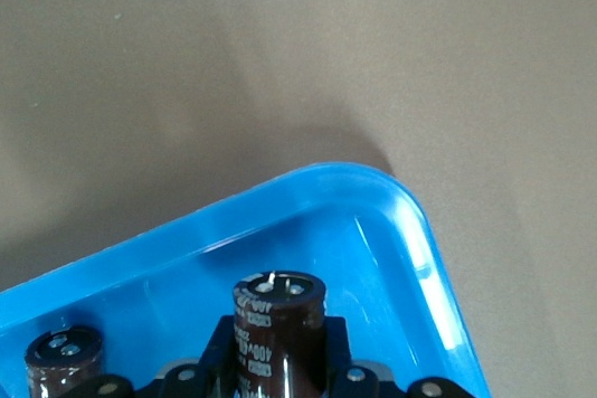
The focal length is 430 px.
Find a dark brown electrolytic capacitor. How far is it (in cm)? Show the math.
Pixel: (281, 351)
Opposite edges: (237, 354), (325, 354)
Size in the image = 325 - 237 = 88 px
Physical size ≈ 2.8 cm
Depth = focal length × physical size / size in the image = 430 × 2.8 / 88 = 13.7 cm
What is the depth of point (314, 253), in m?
0.19
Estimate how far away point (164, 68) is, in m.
0.17
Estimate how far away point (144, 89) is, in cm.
17.1
